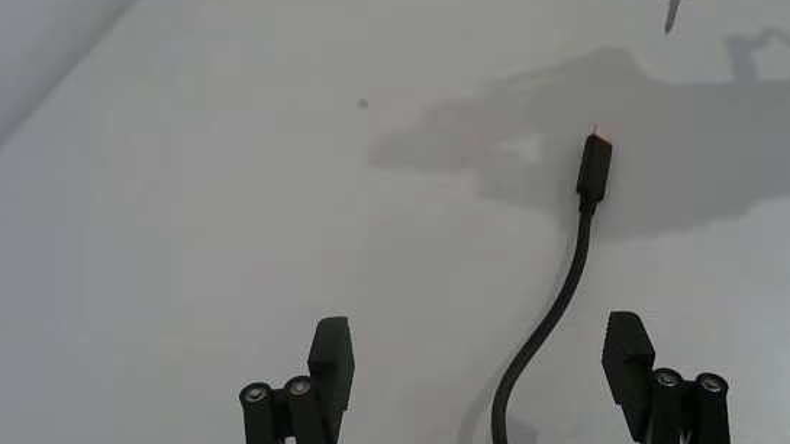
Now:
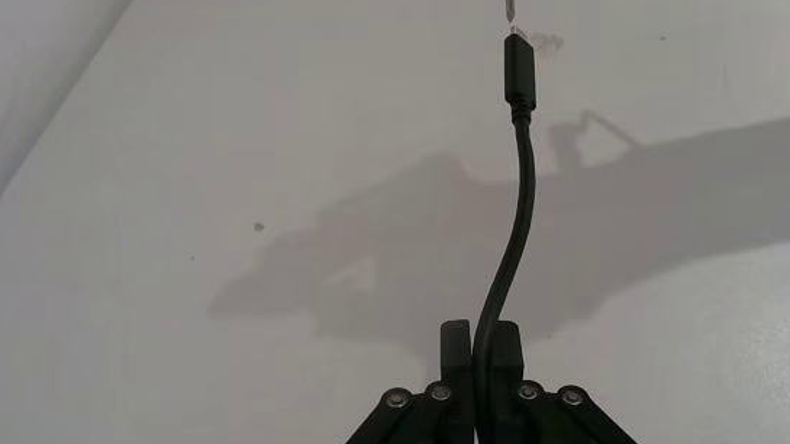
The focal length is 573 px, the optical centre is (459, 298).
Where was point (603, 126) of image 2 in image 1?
[786, 43]
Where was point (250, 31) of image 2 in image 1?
out of view
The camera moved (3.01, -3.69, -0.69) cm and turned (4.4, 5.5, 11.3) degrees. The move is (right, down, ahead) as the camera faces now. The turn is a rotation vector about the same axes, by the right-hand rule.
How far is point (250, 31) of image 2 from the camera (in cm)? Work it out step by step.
In image 1: out of view, so can't triangulate
Depth by eye ≈ 39.9 cm
